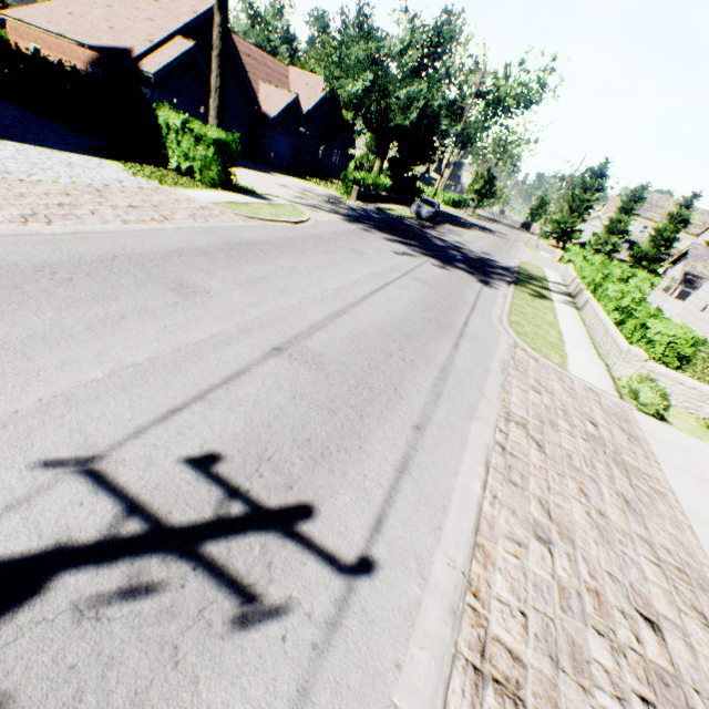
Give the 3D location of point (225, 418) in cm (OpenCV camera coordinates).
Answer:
(-160, 79, 440)

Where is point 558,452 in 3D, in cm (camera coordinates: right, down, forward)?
(346, 166, 601)

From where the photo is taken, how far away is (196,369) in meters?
5.02

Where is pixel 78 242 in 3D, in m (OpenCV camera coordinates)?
(-5.56, -2.26, 7.13)

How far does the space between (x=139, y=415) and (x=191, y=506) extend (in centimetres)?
136

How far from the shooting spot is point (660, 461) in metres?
7.01

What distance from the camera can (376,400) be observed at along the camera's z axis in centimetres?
573

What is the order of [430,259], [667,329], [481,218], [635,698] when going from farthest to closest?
[481,218]
[430,259]
[667,329]
[635,698]

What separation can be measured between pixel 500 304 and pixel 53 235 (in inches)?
533

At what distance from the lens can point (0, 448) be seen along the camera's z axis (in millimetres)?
3252

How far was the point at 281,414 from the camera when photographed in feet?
15.6

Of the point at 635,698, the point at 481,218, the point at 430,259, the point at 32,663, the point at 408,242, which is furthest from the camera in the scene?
the point at 481,218

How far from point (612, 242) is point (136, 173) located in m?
56.2

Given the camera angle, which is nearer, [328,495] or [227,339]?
[328,495]

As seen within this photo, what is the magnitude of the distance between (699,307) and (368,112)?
101ft

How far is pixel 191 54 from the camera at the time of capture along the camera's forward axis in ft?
63.6

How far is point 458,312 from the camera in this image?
11062 millimetres

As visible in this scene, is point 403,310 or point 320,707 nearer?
point 320,707

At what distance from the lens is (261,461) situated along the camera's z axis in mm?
4020

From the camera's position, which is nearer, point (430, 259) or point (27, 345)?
point (27, 345)

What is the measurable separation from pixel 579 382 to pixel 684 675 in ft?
22.1

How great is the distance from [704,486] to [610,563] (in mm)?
4222

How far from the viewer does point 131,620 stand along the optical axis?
2.52 m
